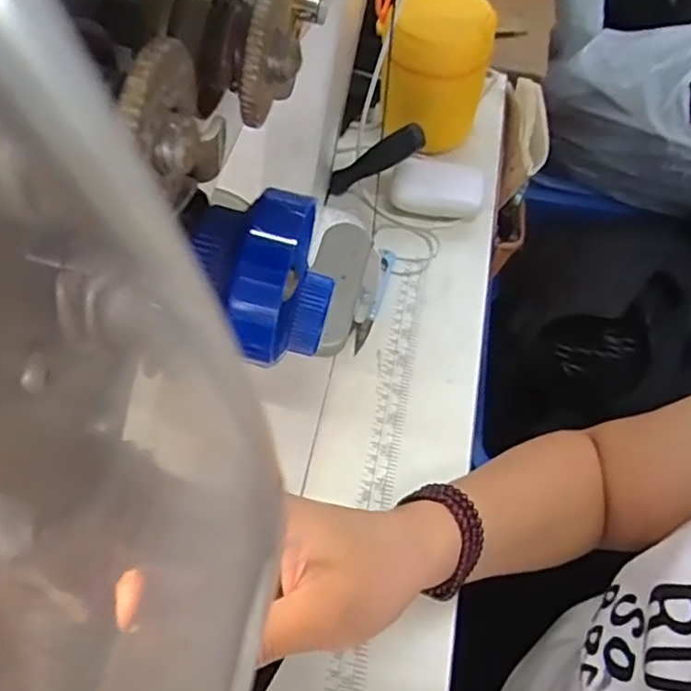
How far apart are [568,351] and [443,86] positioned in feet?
0.816

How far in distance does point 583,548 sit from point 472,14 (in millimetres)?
413

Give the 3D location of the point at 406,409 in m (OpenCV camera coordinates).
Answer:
(0.045, 0.047, 0.473)

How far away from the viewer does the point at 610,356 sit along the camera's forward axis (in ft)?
1.764

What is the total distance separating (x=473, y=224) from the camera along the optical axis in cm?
56.1

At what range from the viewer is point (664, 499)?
1.187 ft

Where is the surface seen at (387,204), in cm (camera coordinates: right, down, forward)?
(3.7, -12.6, 56.6)

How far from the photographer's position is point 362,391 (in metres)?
0.478

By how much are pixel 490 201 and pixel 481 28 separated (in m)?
0.139

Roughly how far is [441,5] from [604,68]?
0.778 feet

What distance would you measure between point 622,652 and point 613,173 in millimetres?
587

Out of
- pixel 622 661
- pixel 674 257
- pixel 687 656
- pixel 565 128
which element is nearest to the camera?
pixel 687 656

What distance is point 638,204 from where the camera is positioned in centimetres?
76.5

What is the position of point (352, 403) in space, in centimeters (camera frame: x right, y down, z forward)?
(0.5, 4.3, 47.4)

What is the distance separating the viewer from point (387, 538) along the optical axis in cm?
25.8

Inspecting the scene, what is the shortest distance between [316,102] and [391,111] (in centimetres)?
31.1

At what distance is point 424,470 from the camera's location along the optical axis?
44.8 cm

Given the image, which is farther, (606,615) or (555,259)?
(555,259)

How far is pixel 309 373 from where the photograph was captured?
0.479 m

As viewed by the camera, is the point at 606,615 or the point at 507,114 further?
the point at 507,114

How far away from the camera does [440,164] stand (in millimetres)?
562

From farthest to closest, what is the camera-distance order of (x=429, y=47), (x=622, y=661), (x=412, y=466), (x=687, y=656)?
(x=429, y=47) → (x=412, y=466) → (x=622, y=661) → (x=687, y=656)
